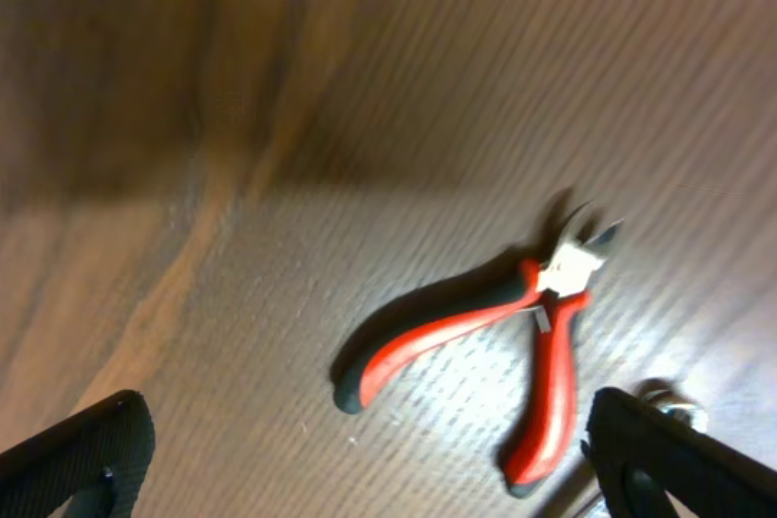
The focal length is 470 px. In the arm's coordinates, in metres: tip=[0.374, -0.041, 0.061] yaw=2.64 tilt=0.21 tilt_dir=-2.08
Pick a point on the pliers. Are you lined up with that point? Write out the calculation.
Pliers: at (546, 285)
Spot straight below the gripper: (361, 311)
Error right in the picture ≈ 0.059 m
Error up in the picture ≈ 0.013 m
Picture right, in the arm's axes = (cos(yaw), sin(yaw)) = (cos(2.64), sin(2.64)) = (-0.877, 0.481)
Picture up, in the arm's axes = (-sin(yaw), cos(yaw)) = (-0.481, -0.877)
Move = error right × picture right + error up × picture up = 0.059 × (-0.877, 0.481) + 0.013 × (-0.481, -0.877) = (-0.058, 0.017) m
New position = tip + move = (0.374, -0.041) + (-0.058, 0.017) = (0.316, -0.024) m
Distance to move = √((-0.058)² + 0.017²) = 0.060 m
Lined up (within 0.02 m)? 0.060 ≥ 0.02, so no
